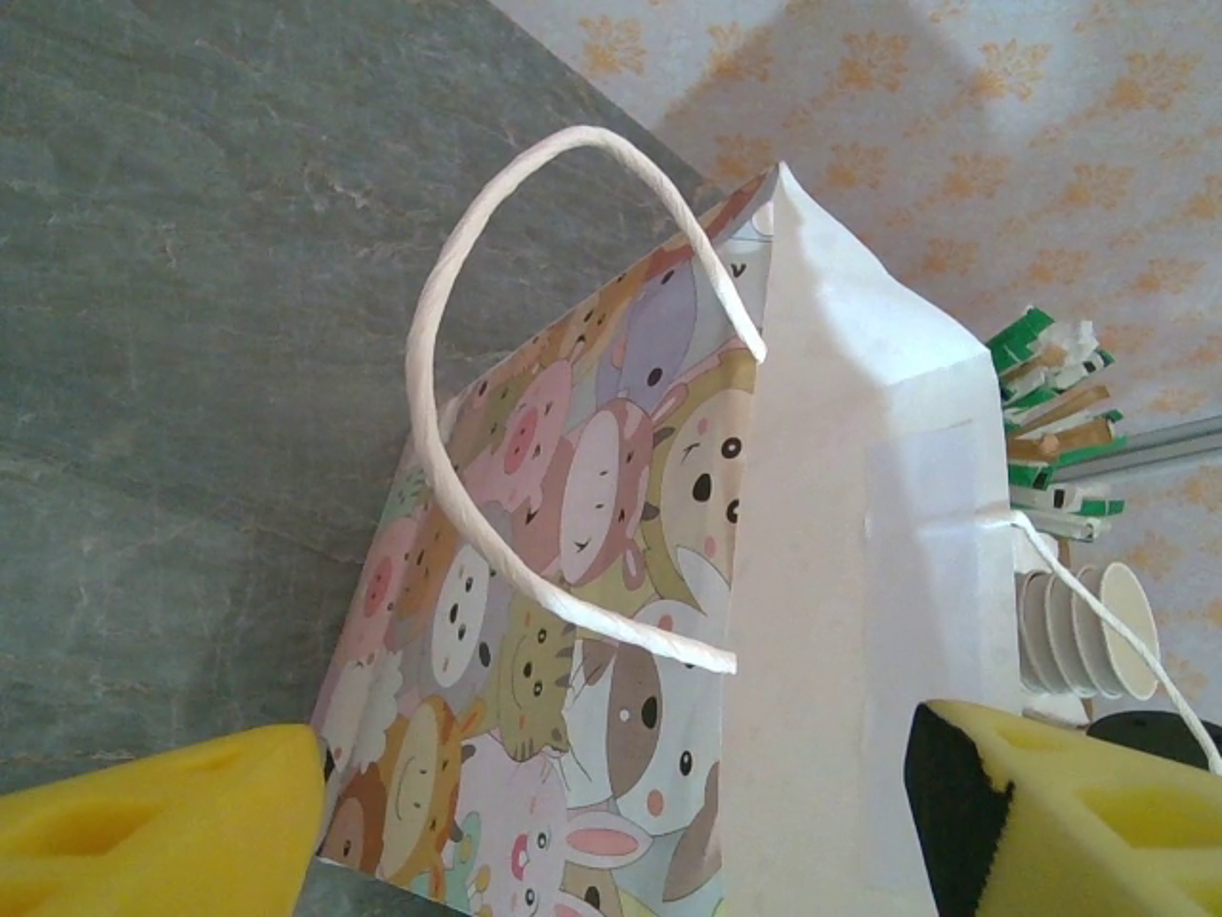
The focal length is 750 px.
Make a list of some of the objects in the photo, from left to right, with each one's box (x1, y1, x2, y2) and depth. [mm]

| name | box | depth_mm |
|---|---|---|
| cartoon animal paper bag | [313, 166, 1006, 917] | 210 |
| white paper cup | [1020, 573, 1071, 693] | 499 |
| white paper cup | [1044, 577, 1098, 697] | 494 |
| white paper cup | [1071, 565, 1125, 699] | 471 |
| white paper cup | [1098, 562, 1161, 701] | 502 |

